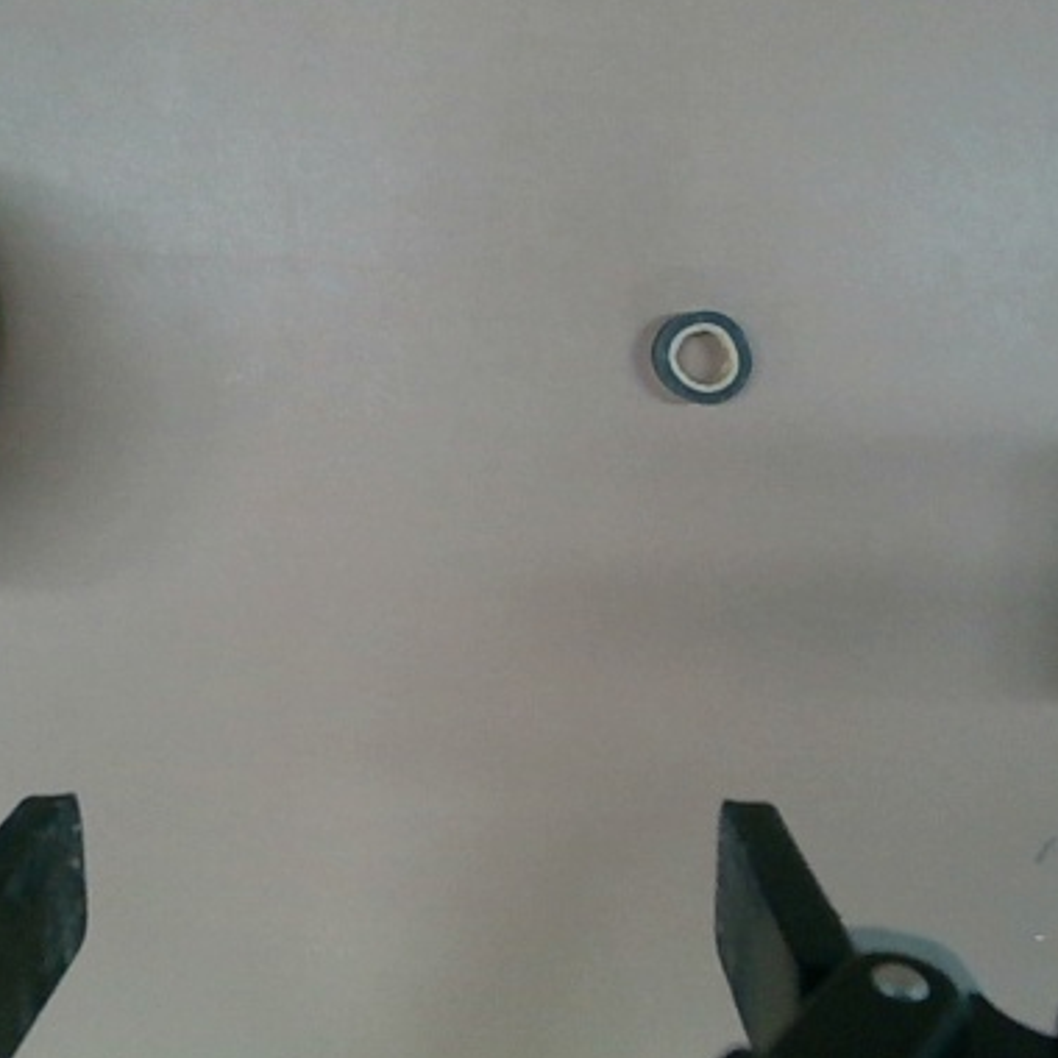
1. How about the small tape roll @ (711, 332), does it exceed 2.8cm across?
yes
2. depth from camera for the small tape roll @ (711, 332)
It's 61.0cm away.
